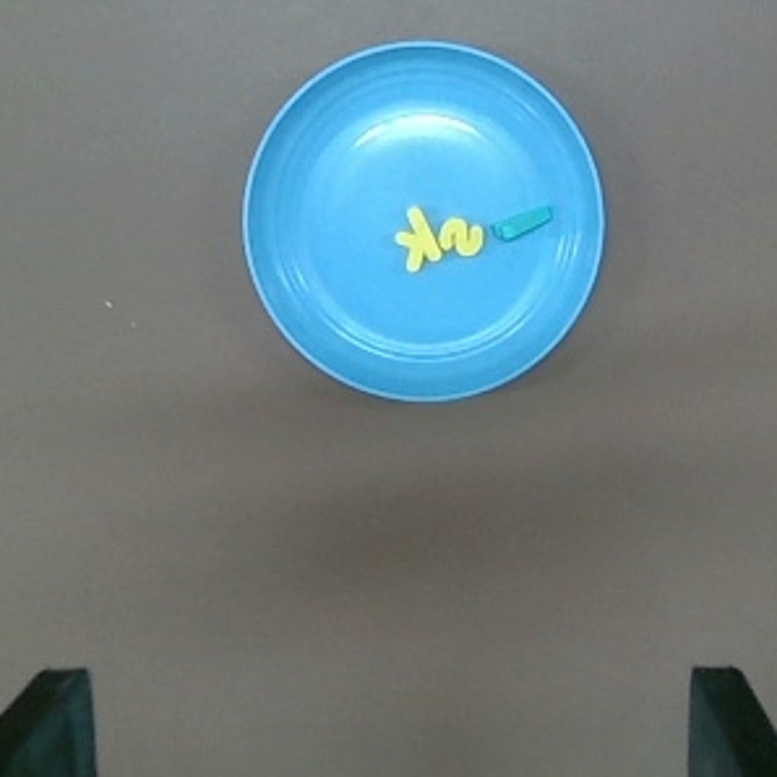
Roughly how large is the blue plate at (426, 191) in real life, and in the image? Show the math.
Physical span ≈ 19.7 cm
Edge pixels: (296, 94), (551, 348)
Span in the image = √((551 - 296)² + (348 - 94)²) = 360 px
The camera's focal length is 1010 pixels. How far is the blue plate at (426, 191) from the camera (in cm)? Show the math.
Distance from the camera = focal length × physical span / span in the image = 1010 × 19.7 / 360 = 55.3 cm
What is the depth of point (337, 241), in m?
0.571
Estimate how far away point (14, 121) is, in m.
0.564
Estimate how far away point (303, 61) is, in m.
0.561
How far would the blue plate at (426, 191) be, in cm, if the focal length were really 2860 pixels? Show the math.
Distance from the camera = focal length × physical span / span in the image = 2860 × 19.7 / 360 = 156.5 cm
